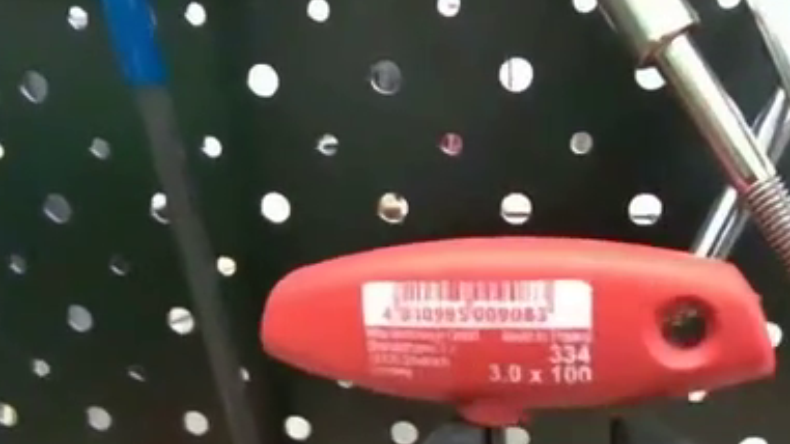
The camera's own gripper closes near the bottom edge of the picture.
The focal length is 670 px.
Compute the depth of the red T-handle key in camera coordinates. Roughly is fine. Around 9 centimeters
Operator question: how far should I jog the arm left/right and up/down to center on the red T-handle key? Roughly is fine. Left by 1 centimeter and up by 2 centimeters
